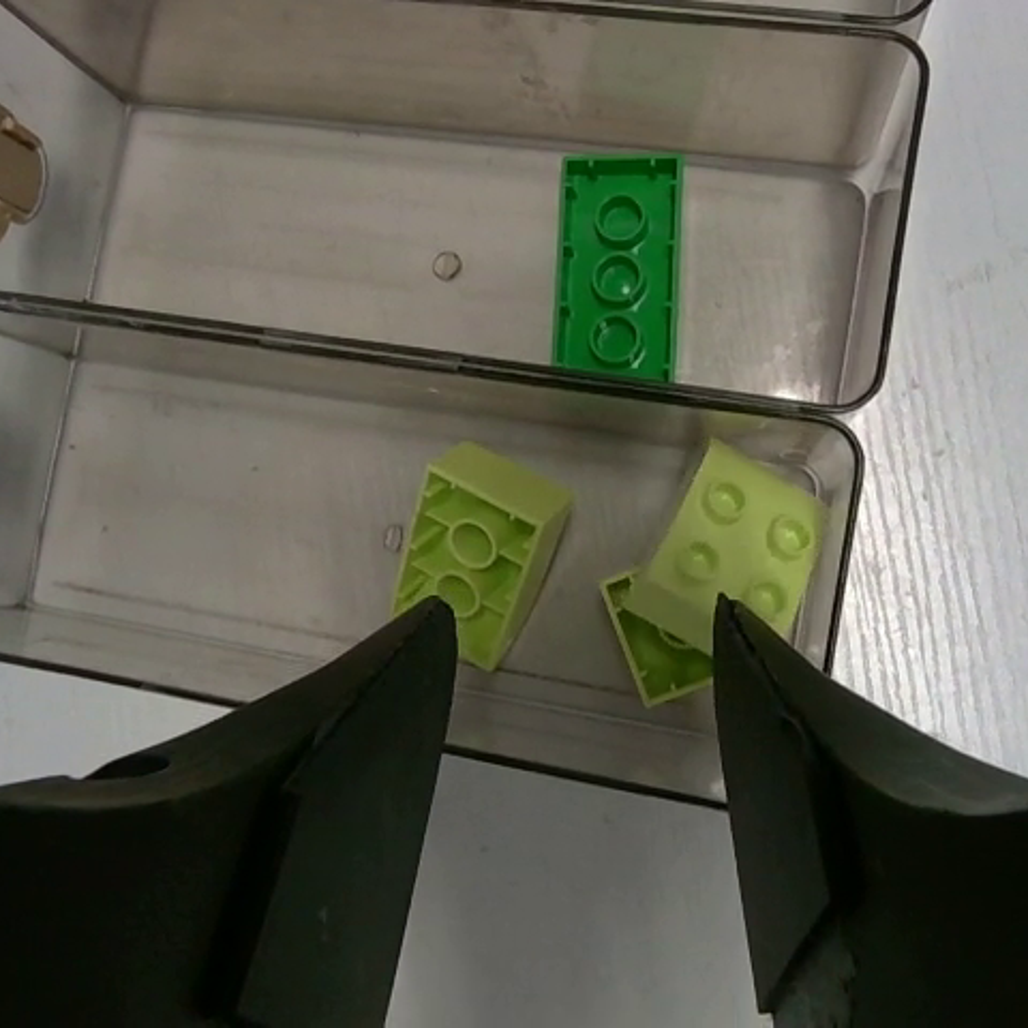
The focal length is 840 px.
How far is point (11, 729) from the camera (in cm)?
24.4
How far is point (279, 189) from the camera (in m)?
0.24
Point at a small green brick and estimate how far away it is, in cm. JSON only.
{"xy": [742, 540], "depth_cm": 18.5}
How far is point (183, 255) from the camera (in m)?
0.25
